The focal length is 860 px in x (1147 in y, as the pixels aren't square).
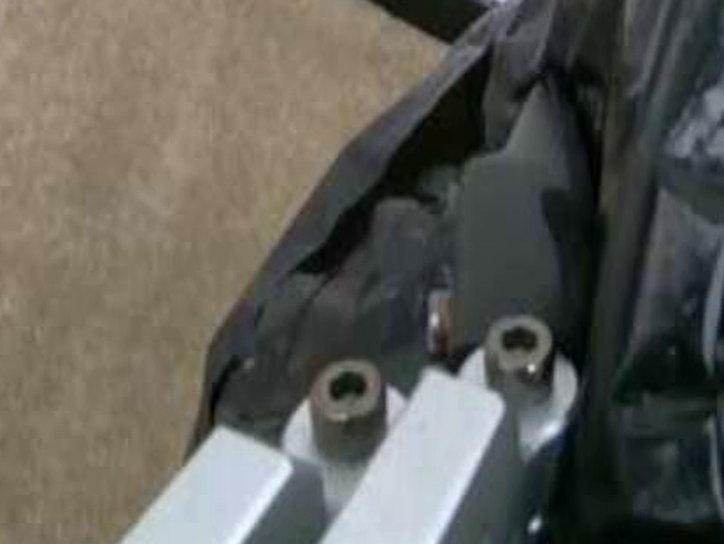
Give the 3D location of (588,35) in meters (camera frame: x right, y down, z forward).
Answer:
(0.031, -0.024, 0.114)

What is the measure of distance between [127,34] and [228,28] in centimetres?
7.2

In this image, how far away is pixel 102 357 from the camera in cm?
56.5

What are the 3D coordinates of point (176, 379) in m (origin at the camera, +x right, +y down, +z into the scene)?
(-0.111, 0.048, 0.570)

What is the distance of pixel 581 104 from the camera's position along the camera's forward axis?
0.12 metres

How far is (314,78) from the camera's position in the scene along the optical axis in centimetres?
67.3

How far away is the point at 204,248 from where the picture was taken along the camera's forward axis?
1.980ft

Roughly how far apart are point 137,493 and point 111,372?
0.06 metres

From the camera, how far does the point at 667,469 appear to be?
3.46 inches

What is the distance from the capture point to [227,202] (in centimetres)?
61.9

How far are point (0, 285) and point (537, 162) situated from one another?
515 millimetres

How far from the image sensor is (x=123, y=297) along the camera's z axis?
0.58m

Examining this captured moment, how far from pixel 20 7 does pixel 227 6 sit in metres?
0.14

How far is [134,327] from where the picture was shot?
57.6cm

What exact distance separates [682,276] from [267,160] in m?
0.56

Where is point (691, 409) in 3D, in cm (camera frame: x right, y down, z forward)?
(3.5, 1.1, 8.9)

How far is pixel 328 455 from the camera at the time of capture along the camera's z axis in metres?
0.09
